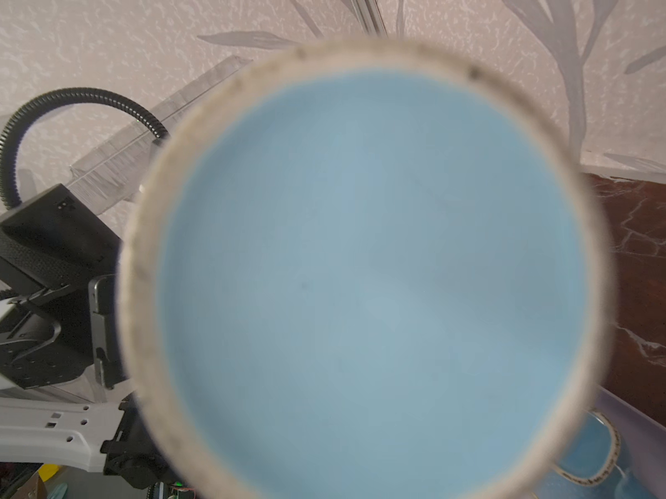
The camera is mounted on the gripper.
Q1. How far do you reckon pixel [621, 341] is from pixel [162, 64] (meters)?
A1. It comes to 0.772 meters.

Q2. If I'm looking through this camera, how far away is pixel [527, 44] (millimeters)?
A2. Around 430 millimeters.

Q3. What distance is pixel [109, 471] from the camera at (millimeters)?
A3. I'd say 368 millimeters.

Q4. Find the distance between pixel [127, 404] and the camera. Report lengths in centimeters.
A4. Around 39.5 centimeters.

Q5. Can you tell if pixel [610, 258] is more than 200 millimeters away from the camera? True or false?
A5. True.

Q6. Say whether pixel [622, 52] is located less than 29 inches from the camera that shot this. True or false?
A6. True.

